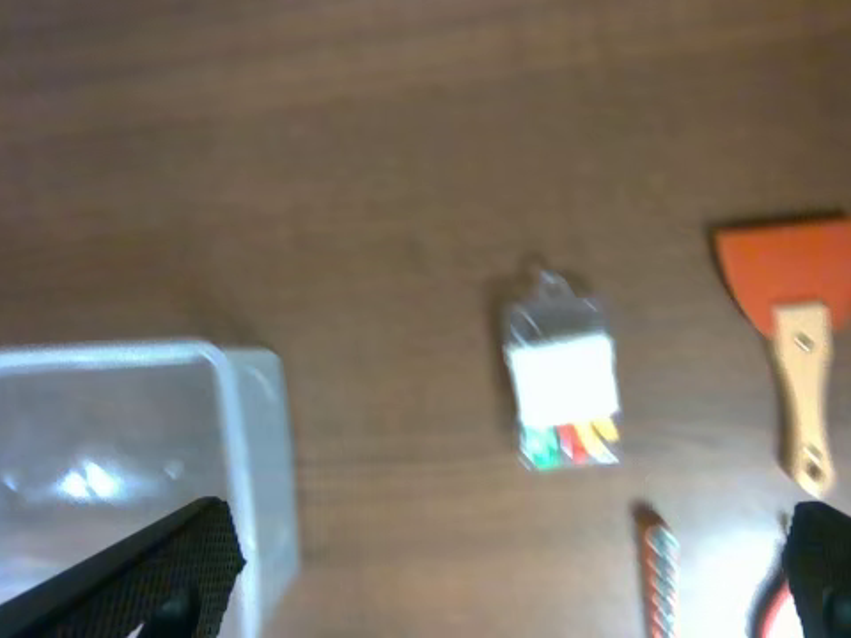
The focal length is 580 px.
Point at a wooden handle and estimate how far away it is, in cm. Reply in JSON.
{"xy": [804, 339], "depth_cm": 38.5}
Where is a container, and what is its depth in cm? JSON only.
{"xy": [103, 431], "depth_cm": 41.0}
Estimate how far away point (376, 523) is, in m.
0.407
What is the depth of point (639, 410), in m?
0.401
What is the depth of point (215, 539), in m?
0.089
